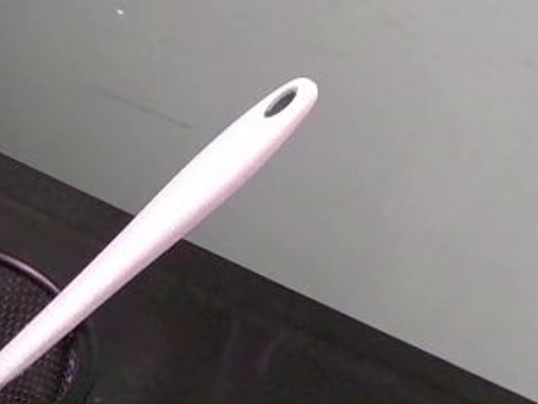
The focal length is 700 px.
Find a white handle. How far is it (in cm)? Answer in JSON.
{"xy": [256, 134], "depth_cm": 18.2}
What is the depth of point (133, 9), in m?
0.73
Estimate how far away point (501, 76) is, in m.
0.65
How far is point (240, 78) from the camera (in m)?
0.72
